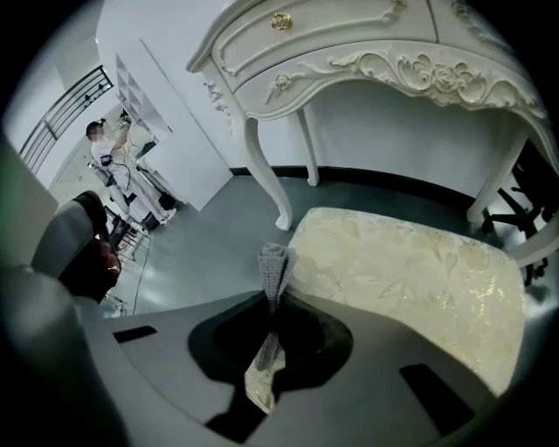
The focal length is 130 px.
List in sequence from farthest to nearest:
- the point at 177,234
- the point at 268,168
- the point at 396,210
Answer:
1. the point at 177,234
2. the point at 396,210
3. the point at 268,168

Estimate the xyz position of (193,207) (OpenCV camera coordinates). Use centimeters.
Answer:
(-100.9, -21.9, 143.3)

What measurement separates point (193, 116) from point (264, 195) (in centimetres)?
107.0

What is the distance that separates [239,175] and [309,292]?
57.34 inches

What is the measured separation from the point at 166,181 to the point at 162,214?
2.924ft

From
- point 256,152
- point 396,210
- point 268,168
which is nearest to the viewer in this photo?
point 256,152

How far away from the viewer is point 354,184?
0.722 metres

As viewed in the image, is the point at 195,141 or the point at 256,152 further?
the point at 195,141

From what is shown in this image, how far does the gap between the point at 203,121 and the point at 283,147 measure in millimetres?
851

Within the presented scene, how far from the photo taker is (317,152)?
701mm

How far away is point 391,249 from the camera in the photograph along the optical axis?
0.102 m

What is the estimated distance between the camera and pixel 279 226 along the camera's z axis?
0.723 metres

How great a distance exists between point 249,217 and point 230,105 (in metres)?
0.718

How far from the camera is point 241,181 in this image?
4.184 feet

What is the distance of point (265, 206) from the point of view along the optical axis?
92.7 cm

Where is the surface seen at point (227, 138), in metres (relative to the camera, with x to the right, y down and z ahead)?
(-0.437, -0.765, 1.001)

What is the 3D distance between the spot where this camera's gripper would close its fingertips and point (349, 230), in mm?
101

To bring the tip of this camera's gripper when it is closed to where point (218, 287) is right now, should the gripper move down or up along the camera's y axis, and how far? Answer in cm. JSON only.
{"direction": "down", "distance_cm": 32.4}

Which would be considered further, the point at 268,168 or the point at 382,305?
the point at 268,168

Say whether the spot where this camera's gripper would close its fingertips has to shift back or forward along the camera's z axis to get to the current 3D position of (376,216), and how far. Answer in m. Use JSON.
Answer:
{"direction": "forward", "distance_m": 0.026}

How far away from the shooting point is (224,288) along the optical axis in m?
0.705

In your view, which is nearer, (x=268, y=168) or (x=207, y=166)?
(x=268, y=168)

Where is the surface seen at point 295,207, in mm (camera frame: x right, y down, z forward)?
(113, -112, 809)

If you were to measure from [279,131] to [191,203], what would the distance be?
1.065 meters

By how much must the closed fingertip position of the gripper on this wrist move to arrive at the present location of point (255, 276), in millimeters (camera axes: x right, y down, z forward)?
(-110, 219, 571)

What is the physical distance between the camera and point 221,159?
1.284 meters

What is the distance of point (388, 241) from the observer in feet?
0.354
